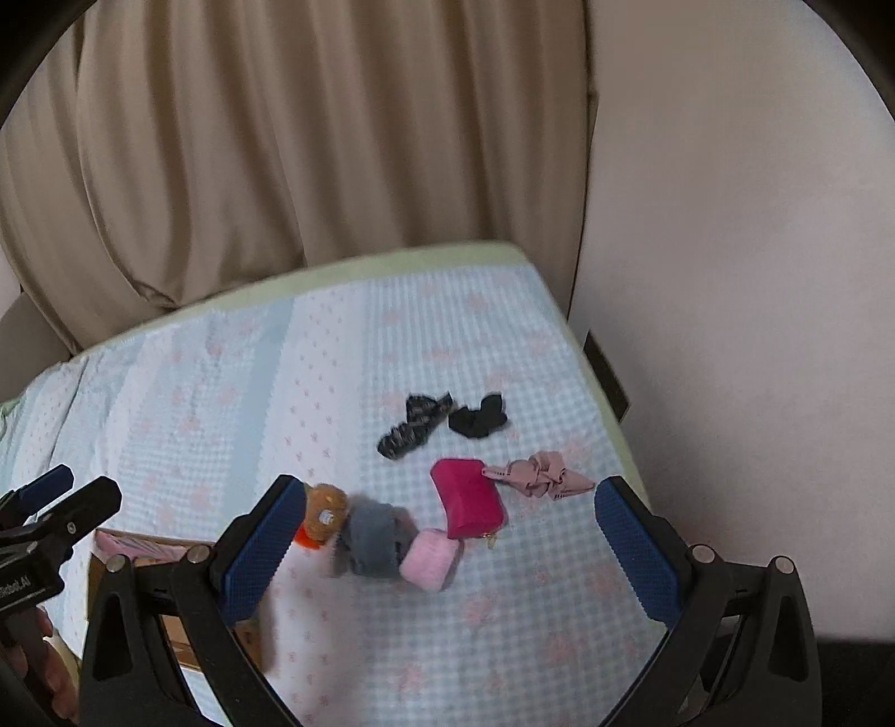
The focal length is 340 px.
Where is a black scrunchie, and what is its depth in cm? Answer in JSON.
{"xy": [479, 417], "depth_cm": 47.3}
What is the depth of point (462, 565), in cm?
36.7
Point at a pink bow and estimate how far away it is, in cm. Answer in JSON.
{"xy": [540, 476], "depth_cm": 39.4}
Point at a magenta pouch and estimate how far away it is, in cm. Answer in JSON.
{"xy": [469, 496], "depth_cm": 37.6}
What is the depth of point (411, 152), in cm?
70.8
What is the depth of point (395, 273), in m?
0.767
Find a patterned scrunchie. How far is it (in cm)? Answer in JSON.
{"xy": [413, 426], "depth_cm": 46.2}
